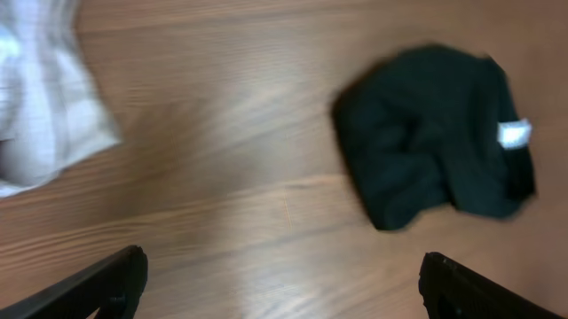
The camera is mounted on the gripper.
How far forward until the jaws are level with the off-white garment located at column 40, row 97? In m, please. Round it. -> Approx. 0.21 m.
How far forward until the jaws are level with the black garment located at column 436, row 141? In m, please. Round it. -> Approx. 0.24 m.
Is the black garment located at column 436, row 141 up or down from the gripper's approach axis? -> Down.
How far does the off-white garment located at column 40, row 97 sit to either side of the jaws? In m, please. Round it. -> Left by 0.24 m.
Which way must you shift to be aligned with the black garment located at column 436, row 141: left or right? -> Right.
